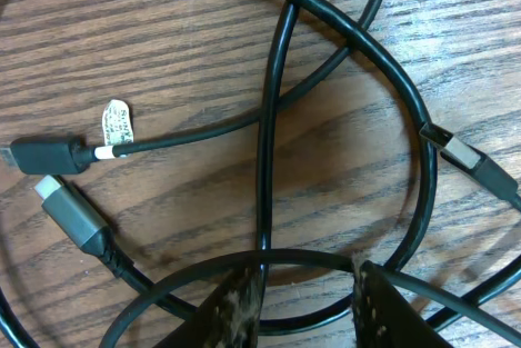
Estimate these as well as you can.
> The small connector at pixel x=460, y=153: left or right of the hand?
A. left
B. right
B.
> Along the approach axis, how far is the small connector at pixel x=460, y=153 ahead of the jaws?
A. 1.3 cm
B. 2.4 cm
A.
> vertical offset of the small connector at pixel x=460, y=153 from the tool axis in the end effector's frame?
A. 3.0 cm down
B. 3.0 cm up
B.
